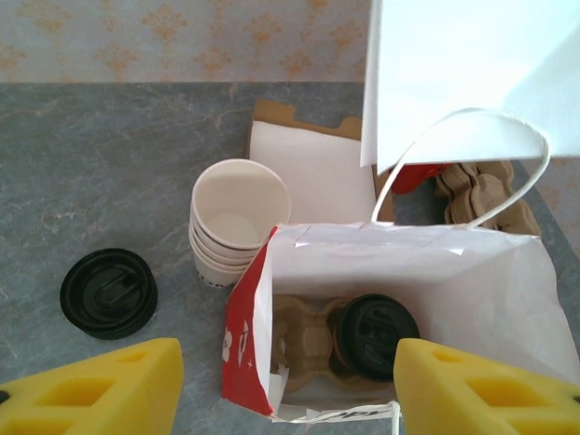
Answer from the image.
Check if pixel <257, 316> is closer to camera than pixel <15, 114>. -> yep
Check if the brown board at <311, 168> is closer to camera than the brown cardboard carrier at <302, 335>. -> nope
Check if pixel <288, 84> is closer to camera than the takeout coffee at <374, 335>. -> nope
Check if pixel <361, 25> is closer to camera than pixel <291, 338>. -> nope
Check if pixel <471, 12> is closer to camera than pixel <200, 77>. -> yep
